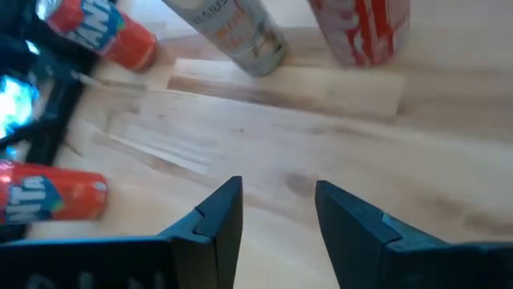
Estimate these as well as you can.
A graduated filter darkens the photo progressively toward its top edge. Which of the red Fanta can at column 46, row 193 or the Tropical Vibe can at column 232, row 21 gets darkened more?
the Tropical Vibe can
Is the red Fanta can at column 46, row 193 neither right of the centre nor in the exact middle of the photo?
yes
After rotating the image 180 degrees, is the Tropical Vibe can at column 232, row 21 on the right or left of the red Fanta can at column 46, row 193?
left
